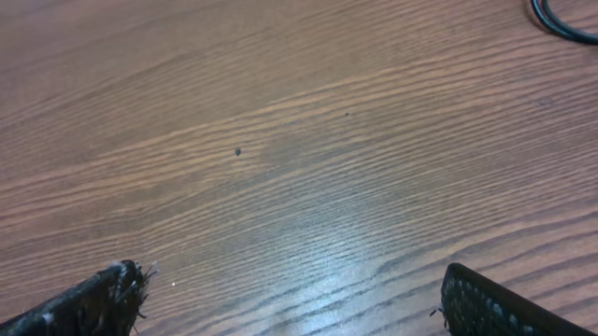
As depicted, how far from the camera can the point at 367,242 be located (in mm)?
200

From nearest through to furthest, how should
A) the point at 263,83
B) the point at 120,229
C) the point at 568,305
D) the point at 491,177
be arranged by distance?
the point at 568,305
the point at 491,177
the point at 120,229
the point at 263,83

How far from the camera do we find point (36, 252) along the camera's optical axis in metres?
0.244

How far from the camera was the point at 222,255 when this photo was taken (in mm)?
214

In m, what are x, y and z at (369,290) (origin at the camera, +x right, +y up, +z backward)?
(0.045, -0.076, -0.184)

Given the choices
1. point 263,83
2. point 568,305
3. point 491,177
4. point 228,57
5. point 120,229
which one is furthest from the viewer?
point 228,57

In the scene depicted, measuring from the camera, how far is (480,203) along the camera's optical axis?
0.200 metres

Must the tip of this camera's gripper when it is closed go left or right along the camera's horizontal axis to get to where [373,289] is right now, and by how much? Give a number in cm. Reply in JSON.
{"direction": "right", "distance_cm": 4.7}

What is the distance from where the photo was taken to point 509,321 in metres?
0.068

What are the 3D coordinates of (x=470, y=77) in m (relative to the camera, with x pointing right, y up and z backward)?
(0.149, 0.077, -0.257)

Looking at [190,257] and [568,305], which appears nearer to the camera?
[568,305]

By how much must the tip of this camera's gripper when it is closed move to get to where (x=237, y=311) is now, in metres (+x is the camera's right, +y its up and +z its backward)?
(-0.037, -0.058, -0.097)

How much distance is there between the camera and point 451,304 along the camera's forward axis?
0.091 meters

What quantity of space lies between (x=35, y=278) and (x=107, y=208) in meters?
0.070

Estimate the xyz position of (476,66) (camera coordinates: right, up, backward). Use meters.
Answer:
(0.156, 0.087, -0.261)

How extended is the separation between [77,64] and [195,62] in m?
0.175

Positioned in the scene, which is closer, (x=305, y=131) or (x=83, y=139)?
(x=305, y=131)

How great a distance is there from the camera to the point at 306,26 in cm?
33.6

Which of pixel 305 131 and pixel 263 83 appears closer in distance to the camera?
pixel 305 131

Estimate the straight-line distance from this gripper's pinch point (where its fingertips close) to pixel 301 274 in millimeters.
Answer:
108

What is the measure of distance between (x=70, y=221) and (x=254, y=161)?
16.5cm

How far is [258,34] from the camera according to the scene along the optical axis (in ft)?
1.134

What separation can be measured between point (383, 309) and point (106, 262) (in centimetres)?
20.1

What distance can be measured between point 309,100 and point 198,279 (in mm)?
173

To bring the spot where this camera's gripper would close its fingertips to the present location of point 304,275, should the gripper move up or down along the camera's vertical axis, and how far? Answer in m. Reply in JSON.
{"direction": "down", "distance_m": 0.036}

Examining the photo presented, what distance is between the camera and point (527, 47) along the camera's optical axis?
26.3 centimetres

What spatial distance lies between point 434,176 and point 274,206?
0.117 metres
